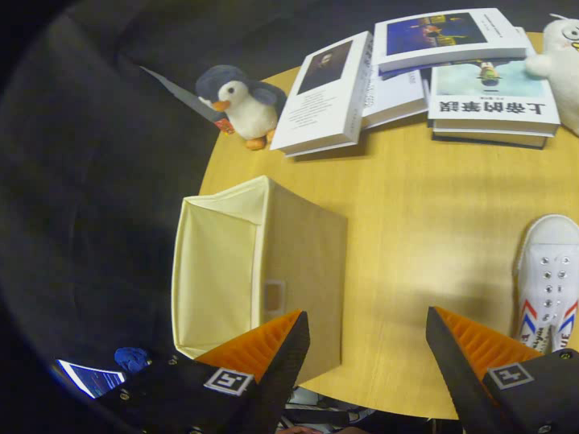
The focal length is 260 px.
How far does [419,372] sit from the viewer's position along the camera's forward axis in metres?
0.270

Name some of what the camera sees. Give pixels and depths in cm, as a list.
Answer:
- canvas shoe (551,279): 16.1 cm

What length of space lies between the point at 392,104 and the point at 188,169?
3.159 feet

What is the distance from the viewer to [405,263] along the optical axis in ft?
1.068

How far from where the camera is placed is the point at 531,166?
0.233 metres

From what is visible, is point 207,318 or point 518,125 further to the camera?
point 207,318

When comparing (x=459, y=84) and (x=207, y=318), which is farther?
(x=207, y=318)

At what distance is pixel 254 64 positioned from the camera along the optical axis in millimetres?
732

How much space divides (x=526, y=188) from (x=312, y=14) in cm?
64.7

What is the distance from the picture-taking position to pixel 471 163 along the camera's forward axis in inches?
11.52

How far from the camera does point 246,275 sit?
0.485 m

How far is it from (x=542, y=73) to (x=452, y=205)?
0.255 metres

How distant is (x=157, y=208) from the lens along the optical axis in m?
0.988

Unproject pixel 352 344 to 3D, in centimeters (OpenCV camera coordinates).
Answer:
(8.0, 21.9, 34.5)

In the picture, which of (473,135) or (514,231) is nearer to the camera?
(514,231)

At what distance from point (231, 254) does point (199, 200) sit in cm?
13.8

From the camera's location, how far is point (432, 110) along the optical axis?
0.904 ft

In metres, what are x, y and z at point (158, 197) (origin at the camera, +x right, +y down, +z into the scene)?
(-0.547, -0.082, 0.989)
